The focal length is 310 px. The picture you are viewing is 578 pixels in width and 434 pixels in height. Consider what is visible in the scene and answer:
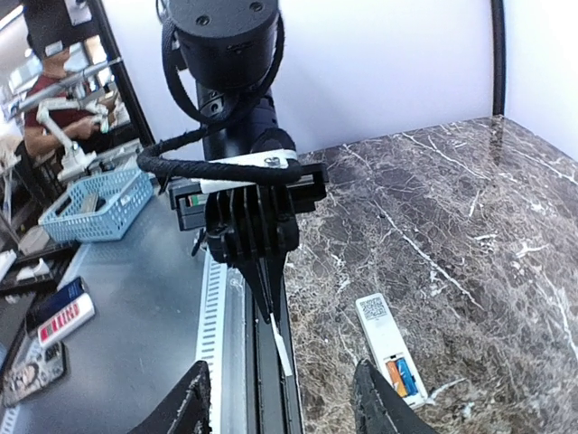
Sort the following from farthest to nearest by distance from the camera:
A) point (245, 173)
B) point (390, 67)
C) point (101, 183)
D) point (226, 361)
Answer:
point (101, 183) > point (390, 67) > point (226, 361) > point (245, 173)

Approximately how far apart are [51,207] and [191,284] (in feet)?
1.862

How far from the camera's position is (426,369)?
0.284 metres

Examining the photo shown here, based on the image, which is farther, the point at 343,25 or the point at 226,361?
the point at 343,25

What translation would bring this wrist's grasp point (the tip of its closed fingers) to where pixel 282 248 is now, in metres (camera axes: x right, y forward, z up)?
(0.000, 0.020, 0.041)

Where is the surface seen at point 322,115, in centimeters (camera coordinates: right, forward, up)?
(10.8, 75.1, 25.9)

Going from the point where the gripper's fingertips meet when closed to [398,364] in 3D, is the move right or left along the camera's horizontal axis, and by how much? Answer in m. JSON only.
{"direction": "right", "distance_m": 0.123}

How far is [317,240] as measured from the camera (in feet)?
1.628

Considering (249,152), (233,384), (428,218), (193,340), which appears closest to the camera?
(249,152)

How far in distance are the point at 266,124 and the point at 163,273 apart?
40.1 cm

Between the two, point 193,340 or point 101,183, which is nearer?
point 193,340

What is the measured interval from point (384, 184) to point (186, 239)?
15.57 inches

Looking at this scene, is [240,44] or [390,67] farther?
[390,67]

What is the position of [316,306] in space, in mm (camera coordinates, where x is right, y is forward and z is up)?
(47, 392, -117)

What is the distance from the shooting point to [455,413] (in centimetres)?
23.4

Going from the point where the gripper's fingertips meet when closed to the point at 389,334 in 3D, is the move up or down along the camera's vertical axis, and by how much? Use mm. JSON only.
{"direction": "down", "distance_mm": 77}

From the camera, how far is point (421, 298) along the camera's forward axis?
35.8cm

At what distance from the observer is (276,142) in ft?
0.651

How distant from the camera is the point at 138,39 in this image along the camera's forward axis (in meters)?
0.597

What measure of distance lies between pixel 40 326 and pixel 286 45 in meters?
0.793

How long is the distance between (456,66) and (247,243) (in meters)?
0.887

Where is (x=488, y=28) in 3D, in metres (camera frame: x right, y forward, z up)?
(0.595, 0.632, 0.541)

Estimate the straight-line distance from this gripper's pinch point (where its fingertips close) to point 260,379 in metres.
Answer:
0.270

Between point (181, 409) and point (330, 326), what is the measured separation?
0.322m

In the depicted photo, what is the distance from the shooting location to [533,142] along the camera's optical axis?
1.877 feet

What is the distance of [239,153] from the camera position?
0.191 m

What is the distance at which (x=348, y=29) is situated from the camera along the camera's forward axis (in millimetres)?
636
